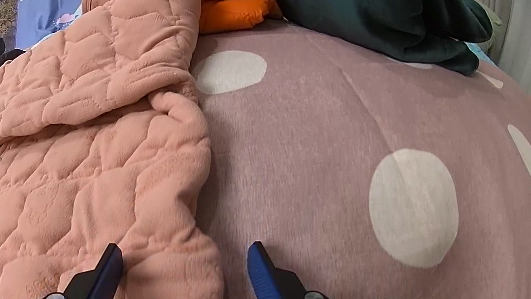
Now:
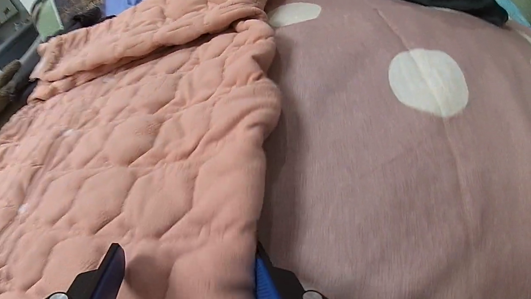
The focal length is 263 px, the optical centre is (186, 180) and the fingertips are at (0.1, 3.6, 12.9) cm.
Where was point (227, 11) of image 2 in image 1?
[140, 77]
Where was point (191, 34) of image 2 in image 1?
[89, 112]
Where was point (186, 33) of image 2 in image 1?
[83, 110]
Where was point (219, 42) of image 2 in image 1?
[127, 130]
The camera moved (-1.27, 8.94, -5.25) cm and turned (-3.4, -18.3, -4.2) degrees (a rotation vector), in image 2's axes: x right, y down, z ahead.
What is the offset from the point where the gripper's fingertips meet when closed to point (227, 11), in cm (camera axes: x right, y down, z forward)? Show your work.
Match in image 1: (140, 77)
Lens distortion: too large to triangulate
Depth by eye ≈ 23.1 cm
Right of the camera ≈ 4.3 cm
Down from the camera ≈ -17.7 cm
Offset = (right, down, depth) − fingertips = (4.3, -17.7, 23.1) − (0.1, 3.6, 12.9) = (4.2, -21.3, 10.2) cm
If I closed now, would that point be between the fingertips? no
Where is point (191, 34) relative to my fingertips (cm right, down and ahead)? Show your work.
Match in image 1: (89, 112)
Lens distortion: too large to triangulate
Depth by eye ≈ 25.2 cm
Right of the camera ≈ 0.5 cm
Down from the camera ≈ -15.8 cm
Offset = (right, down, depth) − fingertips = (0.5, -15.8, 25.2) − (0.1, 3.6, 12.9) = (0.4, -19.4, 12.3) cm
If I closed now, would that point be between the fingertips? no
